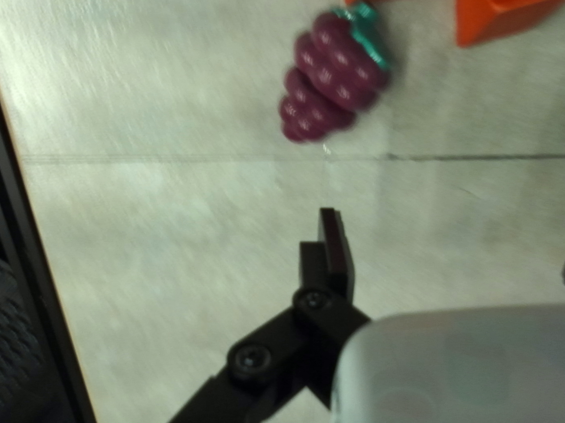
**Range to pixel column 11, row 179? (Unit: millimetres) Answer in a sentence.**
It's 234 mm away.

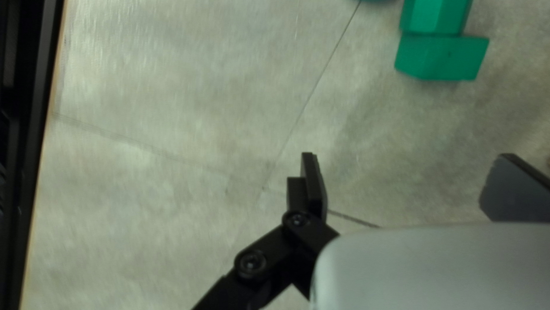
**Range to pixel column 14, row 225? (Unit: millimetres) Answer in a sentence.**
It's 267 mm away.

